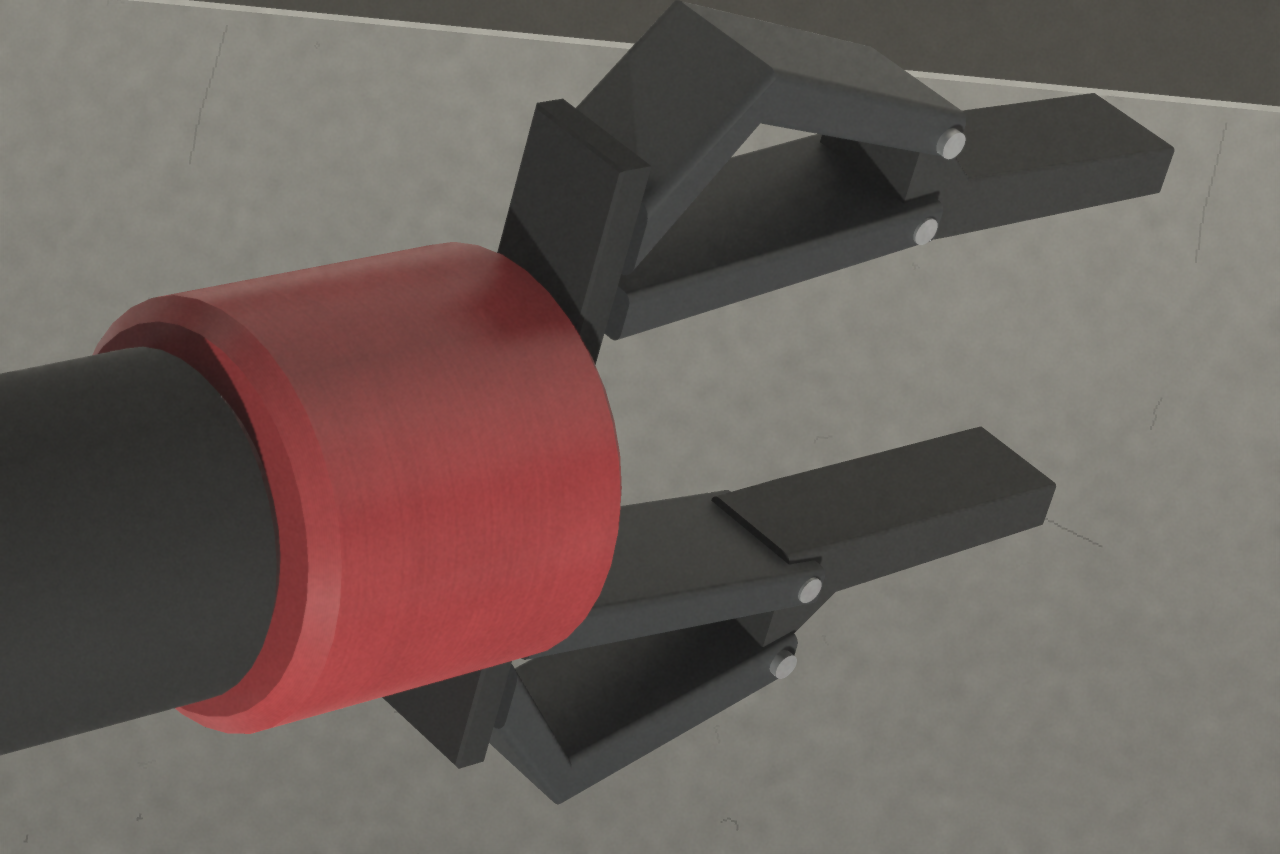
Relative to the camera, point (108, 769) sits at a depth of 0.929 m.
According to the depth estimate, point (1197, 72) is 1.278 m from the camera.
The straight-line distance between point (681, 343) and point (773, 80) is 0.357 m.
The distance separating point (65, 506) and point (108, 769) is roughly 0.400 m.
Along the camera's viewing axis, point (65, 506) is 0.537 m out.
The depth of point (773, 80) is 0.592 m.
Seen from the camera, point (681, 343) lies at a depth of 0.948 m.
